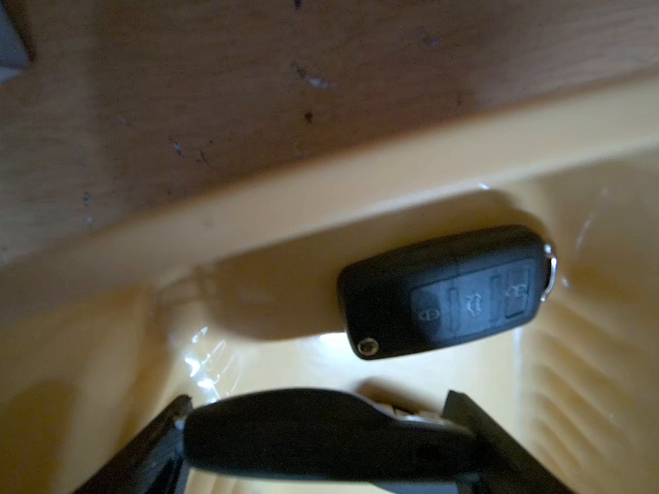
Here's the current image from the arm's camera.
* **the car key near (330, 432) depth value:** 0.07 metres
